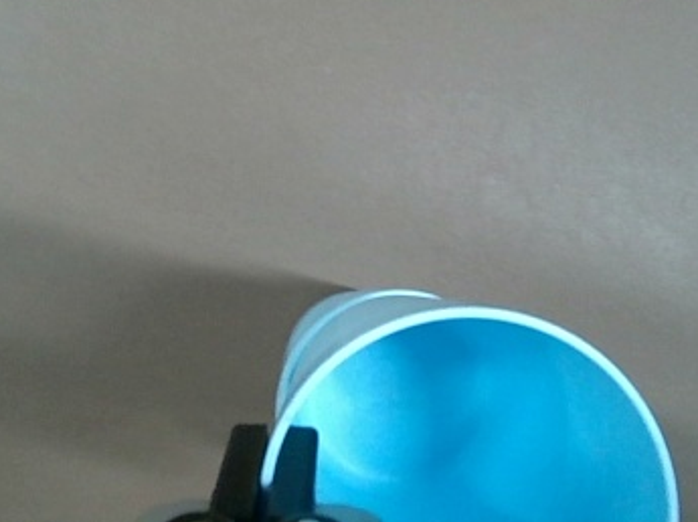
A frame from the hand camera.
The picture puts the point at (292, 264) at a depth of 0.32 metres.
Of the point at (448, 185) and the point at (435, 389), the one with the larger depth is the point at (448, 185).
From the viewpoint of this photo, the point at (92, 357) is 0.31 metres away.
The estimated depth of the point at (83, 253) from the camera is 0.31 metres.
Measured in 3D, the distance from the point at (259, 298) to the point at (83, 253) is 0.07 metres.
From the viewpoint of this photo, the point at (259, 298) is 0.32 metres away.
